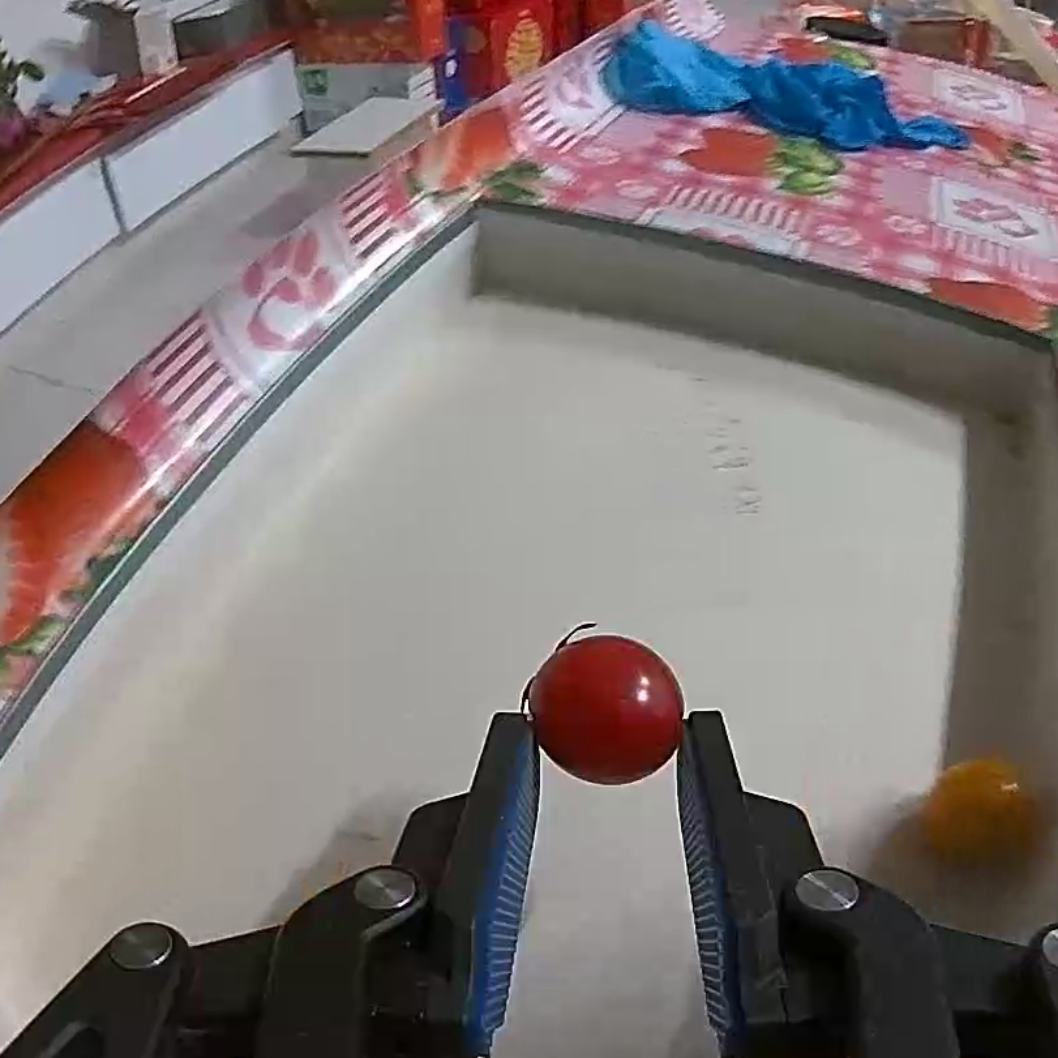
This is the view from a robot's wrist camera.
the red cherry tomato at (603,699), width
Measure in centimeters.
My estimate is 2.3 centimeters.
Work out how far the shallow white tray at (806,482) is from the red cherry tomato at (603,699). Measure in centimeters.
Straight line: 13.3 centimeters.
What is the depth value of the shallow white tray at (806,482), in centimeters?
Around 22.7 centimeters.
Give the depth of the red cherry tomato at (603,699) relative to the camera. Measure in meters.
Approximately 0.114 meters.
